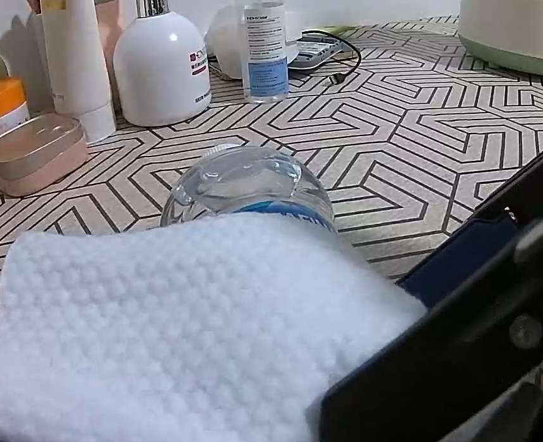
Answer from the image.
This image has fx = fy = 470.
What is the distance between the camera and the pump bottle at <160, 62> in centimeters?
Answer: 34.4 cm
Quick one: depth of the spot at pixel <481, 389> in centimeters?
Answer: 6.6 cm
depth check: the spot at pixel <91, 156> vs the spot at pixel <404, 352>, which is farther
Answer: the spot at pixel <91, 156>
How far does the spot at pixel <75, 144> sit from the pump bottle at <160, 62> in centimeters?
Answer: 9.0 cm
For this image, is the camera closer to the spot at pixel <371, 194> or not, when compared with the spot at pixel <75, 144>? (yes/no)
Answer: yes
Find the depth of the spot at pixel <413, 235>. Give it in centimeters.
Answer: 23.0 cm
